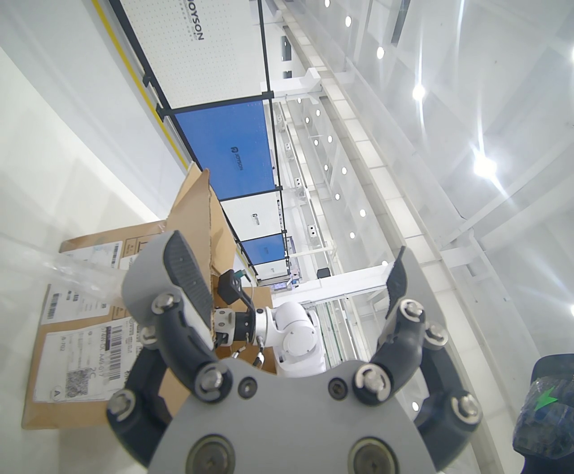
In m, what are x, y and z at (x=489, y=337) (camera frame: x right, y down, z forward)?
(3.981, 2.045, 4.088)

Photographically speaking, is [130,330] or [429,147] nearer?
[130,330]

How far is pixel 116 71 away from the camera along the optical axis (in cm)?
149.8

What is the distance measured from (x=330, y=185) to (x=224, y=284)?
796.6cm

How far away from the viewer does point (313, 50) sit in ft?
24.06

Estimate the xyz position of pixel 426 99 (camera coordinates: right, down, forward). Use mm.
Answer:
(2880, -2976, 4451)

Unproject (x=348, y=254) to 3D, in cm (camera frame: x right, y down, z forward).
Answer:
(192.5, 59.7, 746.9)

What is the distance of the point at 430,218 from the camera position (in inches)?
193.38

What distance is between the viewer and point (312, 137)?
26.644 ft

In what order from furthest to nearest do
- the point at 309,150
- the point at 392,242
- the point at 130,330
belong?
the point at 309,150 > the point at 392,242 > the point at 130,330

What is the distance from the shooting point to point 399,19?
4.52 metres

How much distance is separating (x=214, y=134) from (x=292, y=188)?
4990 millimetres

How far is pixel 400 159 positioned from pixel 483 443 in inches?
257.17

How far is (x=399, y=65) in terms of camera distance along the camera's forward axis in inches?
190.78

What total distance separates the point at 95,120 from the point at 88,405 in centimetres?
169.4

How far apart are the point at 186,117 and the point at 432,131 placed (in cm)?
484.6

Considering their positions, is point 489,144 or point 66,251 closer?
point 66,251

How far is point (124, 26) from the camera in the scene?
4.980ft

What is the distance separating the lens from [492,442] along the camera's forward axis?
3604 mm

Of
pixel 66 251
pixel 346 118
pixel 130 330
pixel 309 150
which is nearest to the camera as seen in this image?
pixel 130 330

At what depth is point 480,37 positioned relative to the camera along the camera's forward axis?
3.13 metres

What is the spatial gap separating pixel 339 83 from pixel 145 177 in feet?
23.67
